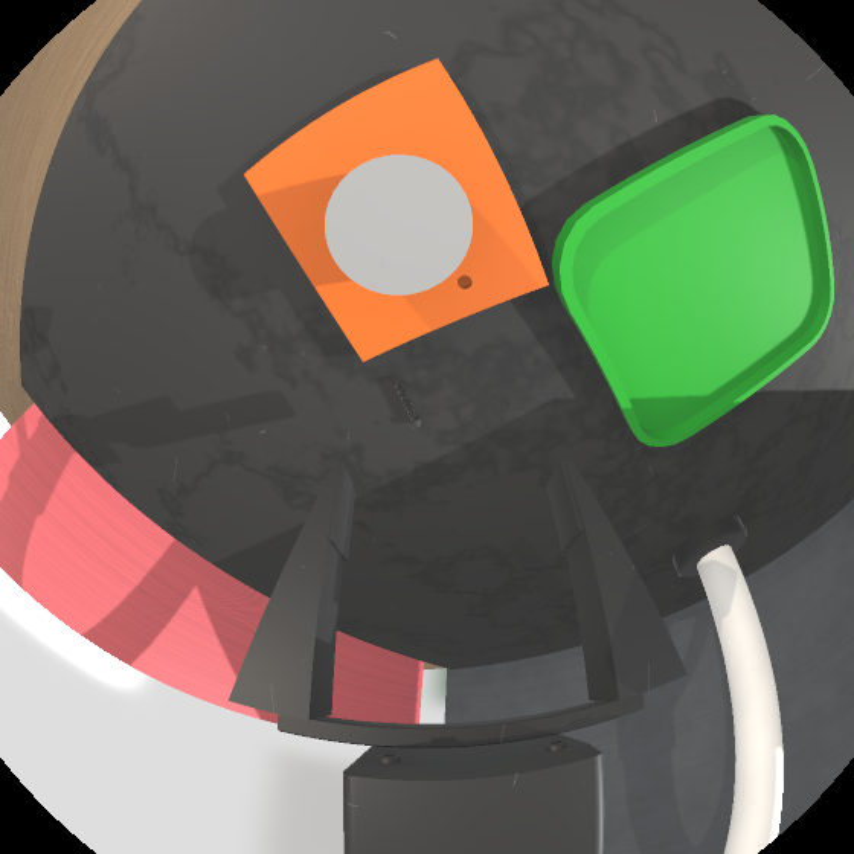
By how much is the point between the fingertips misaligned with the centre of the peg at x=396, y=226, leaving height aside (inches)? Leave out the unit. 3.2
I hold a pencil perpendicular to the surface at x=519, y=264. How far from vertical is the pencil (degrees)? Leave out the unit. 0
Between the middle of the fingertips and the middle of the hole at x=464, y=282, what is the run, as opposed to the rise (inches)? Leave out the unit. 2.1
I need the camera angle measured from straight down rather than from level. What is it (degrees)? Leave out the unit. 39
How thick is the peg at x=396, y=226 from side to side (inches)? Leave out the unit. 1.7
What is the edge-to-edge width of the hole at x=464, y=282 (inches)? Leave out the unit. 0.2
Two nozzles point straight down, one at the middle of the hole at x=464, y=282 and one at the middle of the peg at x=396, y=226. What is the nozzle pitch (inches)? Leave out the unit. 1.3
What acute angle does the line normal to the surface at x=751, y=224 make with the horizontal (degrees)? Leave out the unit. 90
